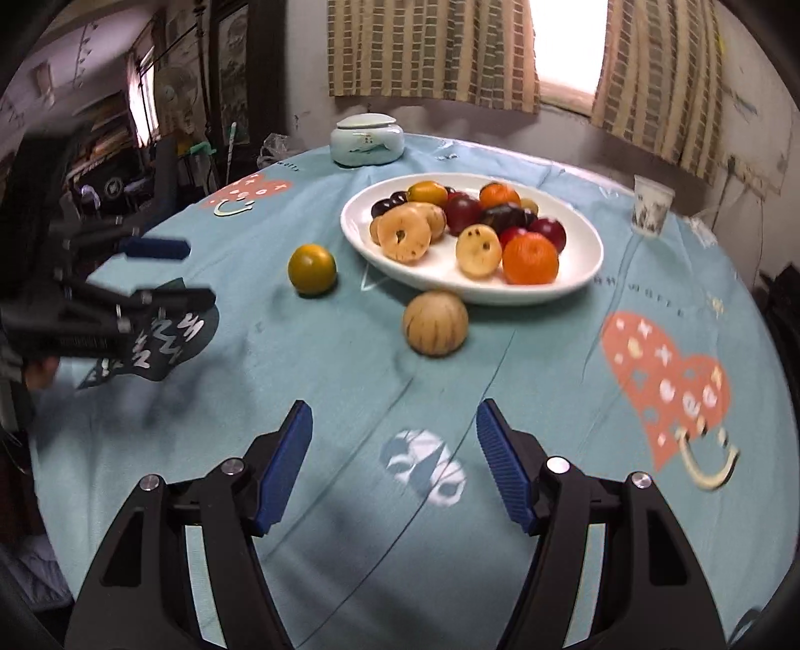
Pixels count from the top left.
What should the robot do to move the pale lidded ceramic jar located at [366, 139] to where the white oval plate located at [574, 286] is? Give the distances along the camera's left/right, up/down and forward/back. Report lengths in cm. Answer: right 17.5, then down 28.3, then back 25.2
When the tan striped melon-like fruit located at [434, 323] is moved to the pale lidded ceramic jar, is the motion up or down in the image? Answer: up
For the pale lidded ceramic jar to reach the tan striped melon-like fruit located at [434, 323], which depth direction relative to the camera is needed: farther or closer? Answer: closer
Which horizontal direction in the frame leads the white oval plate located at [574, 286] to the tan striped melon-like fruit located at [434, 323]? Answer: left
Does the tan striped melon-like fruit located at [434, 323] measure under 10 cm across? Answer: Yes
